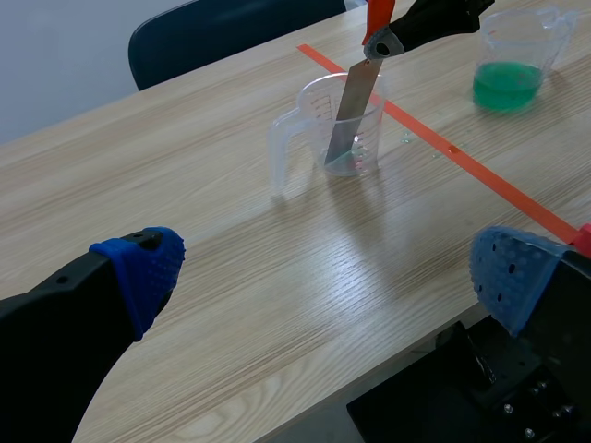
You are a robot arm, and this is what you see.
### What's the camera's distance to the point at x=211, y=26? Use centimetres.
66.7

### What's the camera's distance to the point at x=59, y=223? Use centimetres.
43.9

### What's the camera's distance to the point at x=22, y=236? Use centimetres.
43.4

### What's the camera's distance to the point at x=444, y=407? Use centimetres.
45.9

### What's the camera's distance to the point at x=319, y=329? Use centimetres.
30.6

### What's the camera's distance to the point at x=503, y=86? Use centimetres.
42.9

